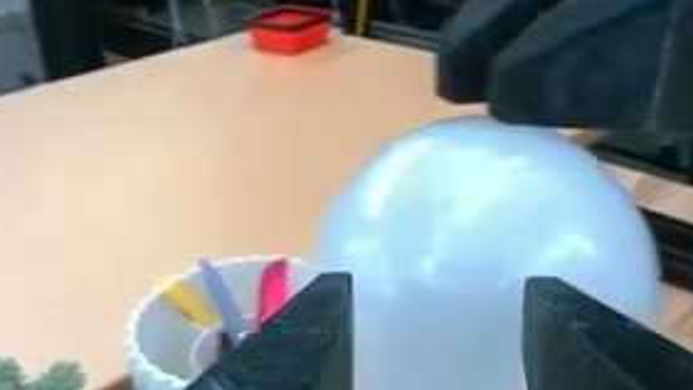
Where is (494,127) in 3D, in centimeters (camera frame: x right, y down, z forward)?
(2.5, -1.2, 13.6)

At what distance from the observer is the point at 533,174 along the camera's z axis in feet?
0.429

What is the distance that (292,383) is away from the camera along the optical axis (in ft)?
0.238

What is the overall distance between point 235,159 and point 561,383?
879mm

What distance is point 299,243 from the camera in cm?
75.7

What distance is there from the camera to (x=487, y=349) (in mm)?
127

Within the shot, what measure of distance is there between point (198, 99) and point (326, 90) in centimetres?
19.0

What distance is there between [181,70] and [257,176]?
0.493 metres

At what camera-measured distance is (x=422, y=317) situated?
4.96 inches

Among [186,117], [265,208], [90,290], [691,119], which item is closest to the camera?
[691,119]

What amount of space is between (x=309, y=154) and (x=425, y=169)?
0.833m

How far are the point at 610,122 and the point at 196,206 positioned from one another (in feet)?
2.380

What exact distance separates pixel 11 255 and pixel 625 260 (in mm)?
721

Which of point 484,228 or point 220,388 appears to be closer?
point 220,388

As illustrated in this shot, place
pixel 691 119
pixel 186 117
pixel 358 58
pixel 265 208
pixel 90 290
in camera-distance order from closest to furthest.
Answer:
pixel 691 119 → pixel 90 290 → pixel 265 208 → pixel 186 117 → pixel 358 58

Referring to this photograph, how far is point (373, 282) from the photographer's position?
0.129m

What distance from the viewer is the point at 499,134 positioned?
0.135 m

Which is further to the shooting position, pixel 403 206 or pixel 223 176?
pixel 223 176

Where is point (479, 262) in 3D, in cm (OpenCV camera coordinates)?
(2.1, 1.1, 12.5)

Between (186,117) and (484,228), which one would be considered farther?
(186,117)

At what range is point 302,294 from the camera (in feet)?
0.320

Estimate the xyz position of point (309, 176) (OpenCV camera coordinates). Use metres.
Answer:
(-0.041, -0.021, 0.898)

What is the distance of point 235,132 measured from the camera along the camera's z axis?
1042mm
